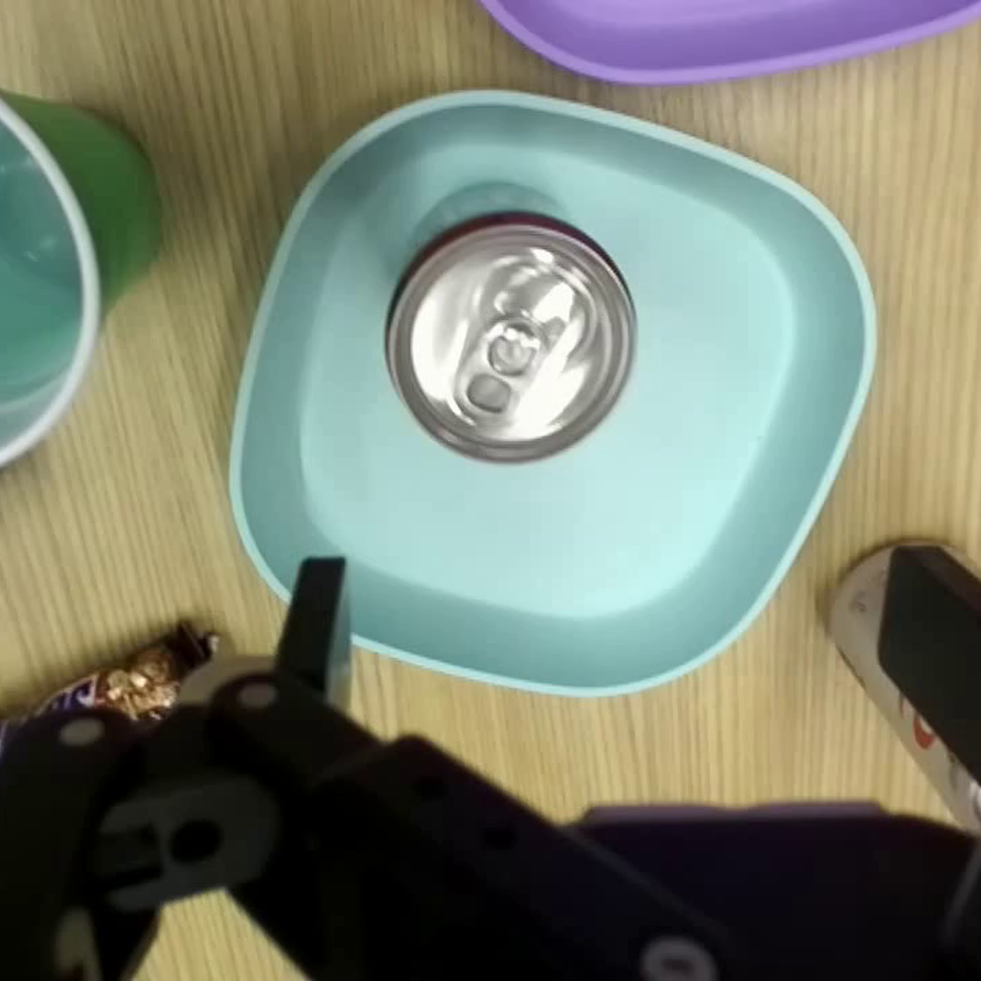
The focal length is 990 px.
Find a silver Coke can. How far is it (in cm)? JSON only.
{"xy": [508, 329], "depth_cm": 21.8}
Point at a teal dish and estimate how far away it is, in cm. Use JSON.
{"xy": [563, 574], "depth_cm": 36.0}
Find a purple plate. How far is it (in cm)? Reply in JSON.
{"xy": [635, 42], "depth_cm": 28.7}
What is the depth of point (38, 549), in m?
0.359
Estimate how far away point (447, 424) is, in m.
0.226
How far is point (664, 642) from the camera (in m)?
0.351
